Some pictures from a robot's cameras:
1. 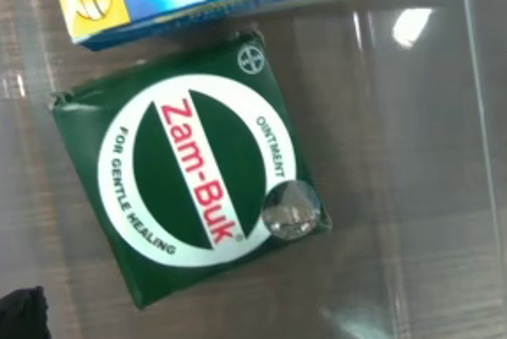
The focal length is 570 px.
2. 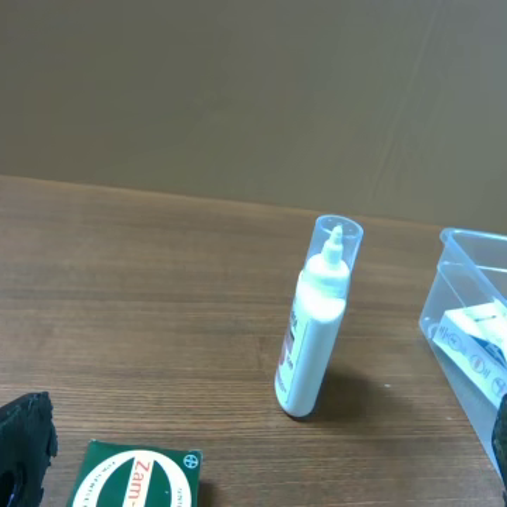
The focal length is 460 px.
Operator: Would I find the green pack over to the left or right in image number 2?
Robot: Left
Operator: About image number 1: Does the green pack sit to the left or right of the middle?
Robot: Left
